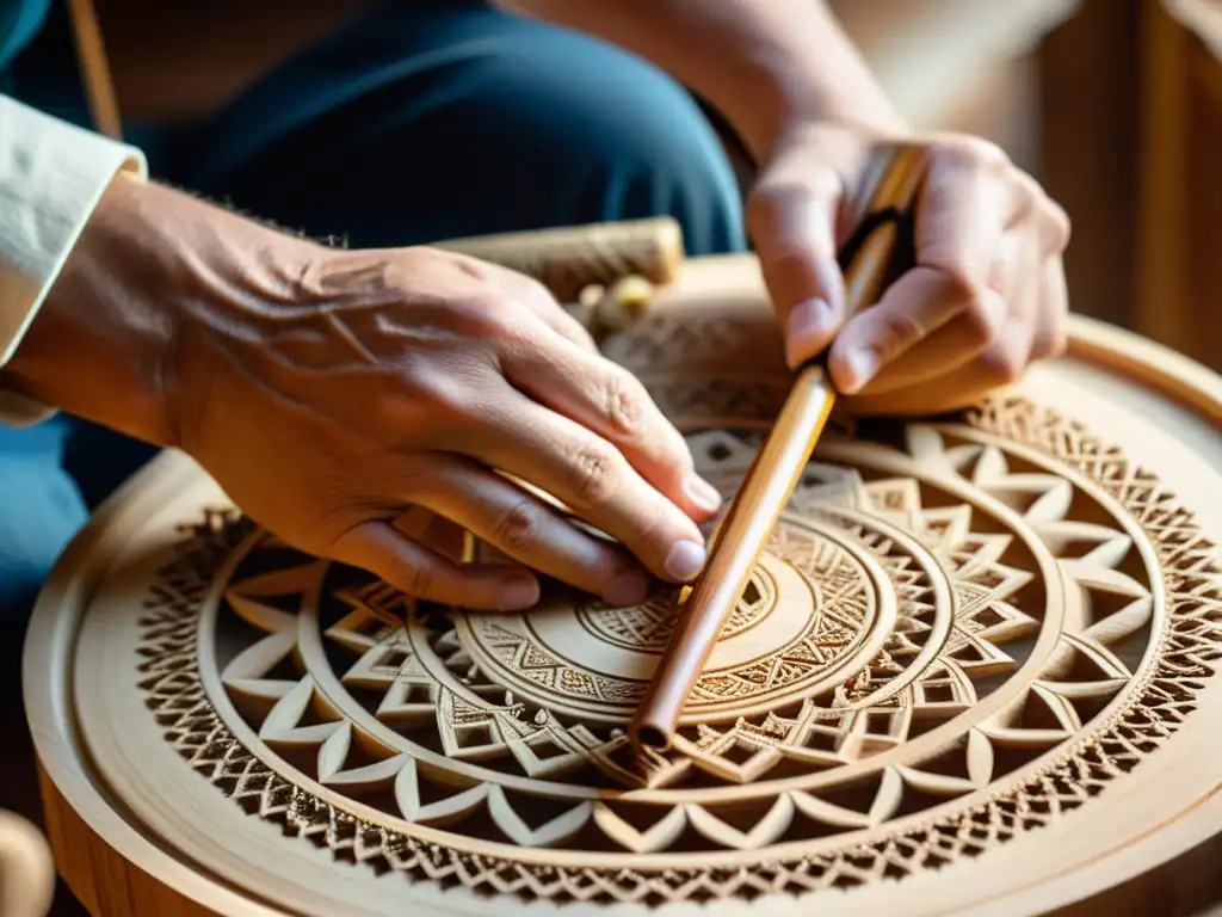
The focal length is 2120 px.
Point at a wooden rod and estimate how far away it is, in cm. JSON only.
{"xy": [770, 474], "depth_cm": 68.3}
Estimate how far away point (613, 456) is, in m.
0.666
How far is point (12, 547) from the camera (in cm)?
76.6
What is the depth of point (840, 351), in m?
0.720
